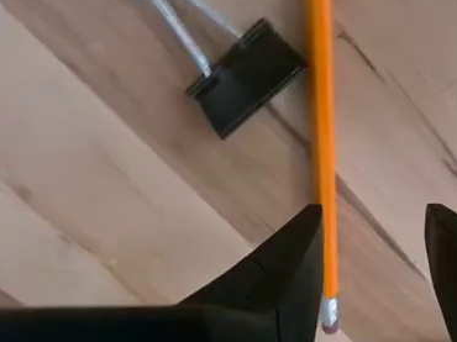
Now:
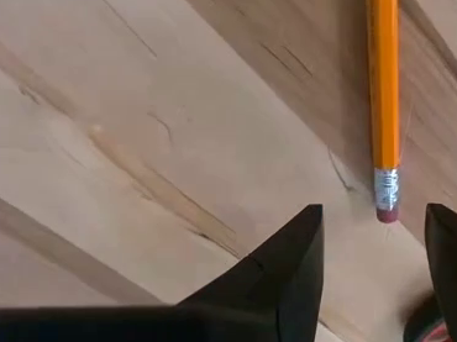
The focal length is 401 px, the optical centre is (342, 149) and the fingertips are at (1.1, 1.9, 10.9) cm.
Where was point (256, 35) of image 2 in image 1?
[237, 206]
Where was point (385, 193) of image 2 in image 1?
[328, 315]
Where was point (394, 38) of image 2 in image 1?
[332, 209]
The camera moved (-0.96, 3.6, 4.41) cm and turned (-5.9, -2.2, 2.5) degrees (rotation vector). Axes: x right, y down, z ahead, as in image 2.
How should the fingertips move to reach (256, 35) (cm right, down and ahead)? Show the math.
In image 1: (237, 206)
Lens distortion: small
Corrected for the turn = (237, 206) rotated by (5.9, 2.2, -2.5) degrees = (256, 168)
Parallax in y = 168 − 35 = 133 px
Pixels from centre = 168 − 149 = 19 px
Depth = (focal length × move down − pixels from centre × move ahead) ÷ parallax = (401 × 3.6 − 19 × 4.41) ÷ 133 = (1443.6 − 83.79) ÷ 133 = 1359.81 ÷ 133 = 10.2 cm
Right of the camera = (x − centre x) × depth ÷ focal length = (256 − 342) × 10.2 ÷ 401 = -2.2 cm
Down from the camera = (y − centre y) × depth ÷ focal length = (35 − 149) × 10.2 ÷ 401 = -2.9 cm
Offset = (right, down, depth) − fingertips = (-2.2, -2.9, 10.2) − (1.1, 1.9, 10.9) = (-3.3, -4.8, -0.7) cm
Would closing now pinch that exact spot? no
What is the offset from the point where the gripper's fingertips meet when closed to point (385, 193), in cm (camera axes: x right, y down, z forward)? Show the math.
In image 1: (328, 315)
Lens distortion: small
Corrected for the turn = (328, 315) rotated by (5.9, 2.2, -2.5) degrees = (350, 269)
Parallax in y = 269 − 193 = 76 px
Pixels from centre = 269 − 149 = 120 px
Depth = (focal length × move down − pixels from centre × move ahead) ÷ parallax = (401 × 3.6 − 120 × 4.41) ÷ 76 = (1443.6 − 529.2) ÷ 76 = 914.4 ÷ 76 = 12.0 cm
Right of the camera = (x − centre x) × depth ÷ focal length = (385 − 342) × 12.0 ÷ 401 = 1.3 cm
Down from the camera = (y − centre y) × depth ÷ focal length = (193 − 149) × 12.0 ÷ 401 = 1.3 cm
Offset = (right, down, depth) − fingertips = (1.3, 1.3, 12.0) − (1.1, 1.9, 10.9) = (0.2, -0.6, 1.1) cm
Would closing now pinch that exact spot? maybe
